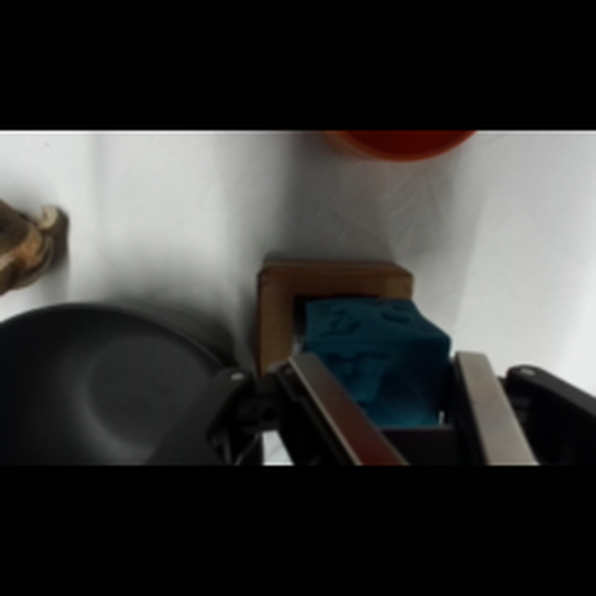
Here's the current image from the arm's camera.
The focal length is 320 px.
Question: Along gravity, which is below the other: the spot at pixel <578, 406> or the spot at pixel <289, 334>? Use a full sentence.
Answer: The one that's lower is the spot at pixel <289, 334>.

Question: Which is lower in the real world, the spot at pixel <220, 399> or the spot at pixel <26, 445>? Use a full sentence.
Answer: Of the spot at pixel <220, 399> and the spot at pixel <26, 445>, the spot at pixel <26, 445> is lower.

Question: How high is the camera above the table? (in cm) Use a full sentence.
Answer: The camera is 21.3 cm above the table.

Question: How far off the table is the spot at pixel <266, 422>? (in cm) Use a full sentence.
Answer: The spot at pixel <266, 422> is 11.7 cm above the table.

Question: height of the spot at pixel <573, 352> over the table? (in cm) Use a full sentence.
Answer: The spot at pixel <573, 352> is 0.0 cm above the table.

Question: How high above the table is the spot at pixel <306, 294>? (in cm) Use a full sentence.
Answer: The spot at pixel <306, 294> is 3.7 cm above the table.

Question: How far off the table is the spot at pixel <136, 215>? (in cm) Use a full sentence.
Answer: The spot at pixel <136, 215> is 0.0 cm above the table.

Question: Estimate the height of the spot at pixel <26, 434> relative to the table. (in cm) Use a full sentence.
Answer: Relative to the table, the height of the spot at pixel <26, 434> is 2.7 cm.

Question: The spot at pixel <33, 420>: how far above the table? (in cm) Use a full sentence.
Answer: Relative to the table, the height of the spot at pixel <33, 420> is 2.2 cm.

